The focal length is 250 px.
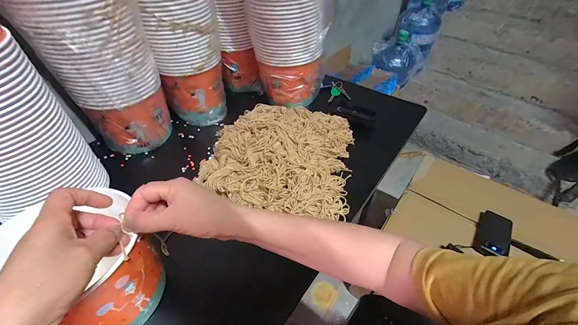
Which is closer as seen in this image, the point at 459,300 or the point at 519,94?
the point at 459,300

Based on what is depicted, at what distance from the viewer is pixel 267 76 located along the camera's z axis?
2.113 ft

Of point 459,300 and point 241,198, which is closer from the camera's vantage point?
point 459,300

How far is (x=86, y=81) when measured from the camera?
1.440 feet

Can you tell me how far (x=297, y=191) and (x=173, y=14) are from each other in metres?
0.413

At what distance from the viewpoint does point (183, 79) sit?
0.591 metres

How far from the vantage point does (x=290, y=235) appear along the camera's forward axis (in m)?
0.293

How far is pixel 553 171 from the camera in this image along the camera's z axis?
61.38 inches

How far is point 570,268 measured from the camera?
19.8cm

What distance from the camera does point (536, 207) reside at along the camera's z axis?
1.034 m

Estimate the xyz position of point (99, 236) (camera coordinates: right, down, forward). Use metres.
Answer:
(-0.169, 0.067, 0.228)

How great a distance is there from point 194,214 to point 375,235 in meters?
0.223

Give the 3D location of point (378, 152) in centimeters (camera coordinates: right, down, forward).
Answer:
(24.9, -2.8, 70.6)

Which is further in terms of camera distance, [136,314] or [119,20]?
[119,20]

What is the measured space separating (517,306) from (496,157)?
1845mm

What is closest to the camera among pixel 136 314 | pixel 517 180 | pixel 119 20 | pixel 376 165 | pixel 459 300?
pixel 459 300

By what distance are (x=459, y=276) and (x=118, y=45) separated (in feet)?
1.872

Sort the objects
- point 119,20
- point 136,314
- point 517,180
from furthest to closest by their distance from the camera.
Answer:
1. point 517,180
2. point 119,20
3. point 136,314

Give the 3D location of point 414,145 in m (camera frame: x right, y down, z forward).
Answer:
(0.860, -0.114, 1.752)

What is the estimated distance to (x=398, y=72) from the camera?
1.549m

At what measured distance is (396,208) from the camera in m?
0.831

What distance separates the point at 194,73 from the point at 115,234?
42.5 centimetres

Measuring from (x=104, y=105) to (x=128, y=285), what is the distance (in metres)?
0.345
